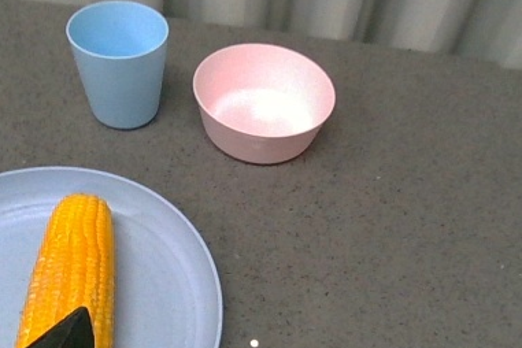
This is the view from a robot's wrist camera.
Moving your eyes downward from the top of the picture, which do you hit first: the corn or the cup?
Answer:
The cup
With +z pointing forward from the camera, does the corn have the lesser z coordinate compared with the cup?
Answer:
Yes
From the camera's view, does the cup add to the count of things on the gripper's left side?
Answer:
Yes
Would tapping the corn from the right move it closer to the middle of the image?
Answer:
No
